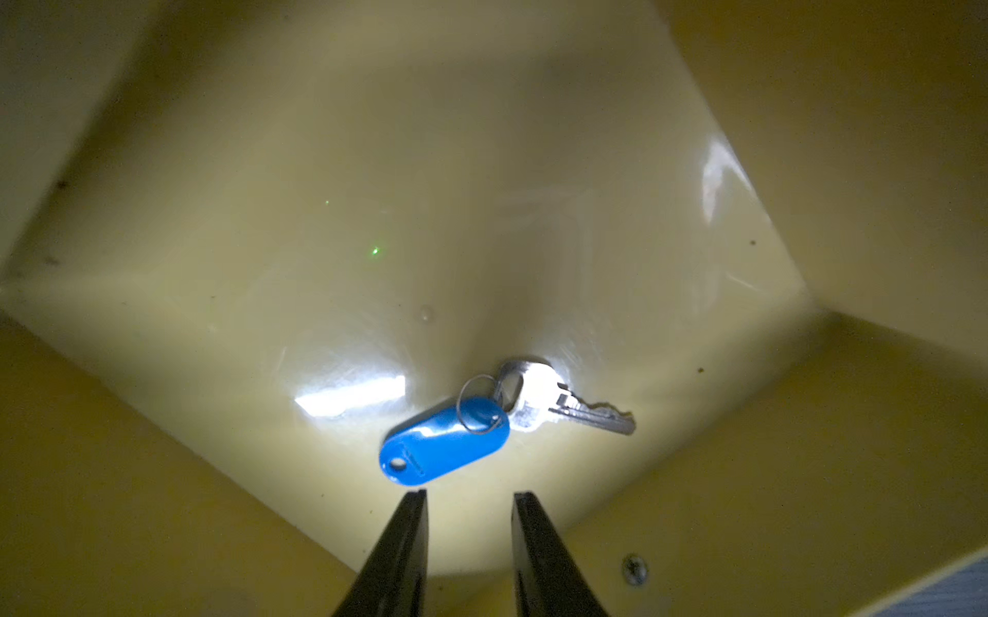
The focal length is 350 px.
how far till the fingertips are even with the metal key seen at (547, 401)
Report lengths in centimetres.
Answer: 3.1 cm
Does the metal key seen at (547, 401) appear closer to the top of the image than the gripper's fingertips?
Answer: yes
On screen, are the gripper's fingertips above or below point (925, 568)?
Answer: above
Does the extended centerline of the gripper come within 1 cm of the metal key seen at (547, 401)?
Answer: no
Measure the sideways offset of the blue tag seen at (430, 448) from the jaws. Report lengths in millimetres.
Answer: 17 mm left
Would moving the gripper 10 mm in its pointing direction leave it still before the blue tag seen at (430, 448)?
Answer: yes
